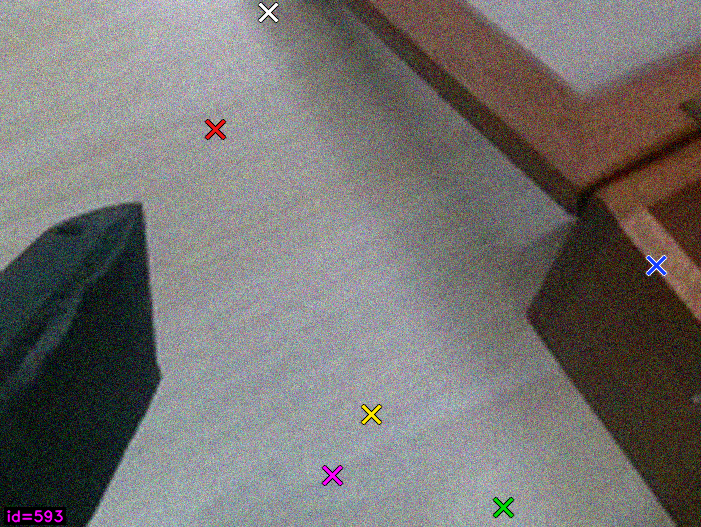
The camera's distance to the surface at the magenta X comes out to 162 mm.
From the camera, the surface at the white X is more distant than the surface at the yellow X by 56 mm.
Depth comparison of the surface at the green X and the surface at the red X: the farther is the surface at the red X.
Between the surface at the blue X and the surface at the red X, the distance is 119 mm.
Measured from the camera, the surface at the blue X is 132 mm away.
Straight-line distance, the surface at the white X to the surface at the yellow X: 124 mm.
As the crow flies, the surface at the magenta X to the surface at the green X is 35 mm.
